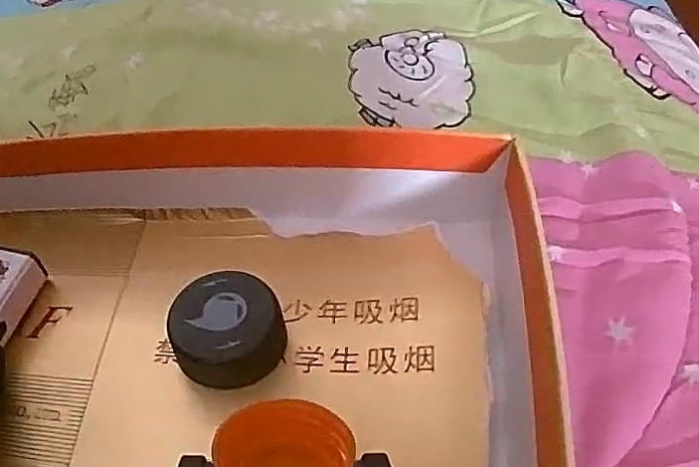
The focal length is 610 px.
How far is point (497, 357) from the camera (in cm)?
14.4
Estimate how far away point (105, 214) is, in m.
0.192
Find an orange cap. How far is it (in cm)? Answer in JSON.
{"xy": [279, 457], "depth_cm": 13.0}
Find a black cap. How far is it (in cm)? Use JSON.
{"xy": [224, 318], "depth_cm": 15.0}
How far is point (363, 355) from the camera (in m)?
0.152
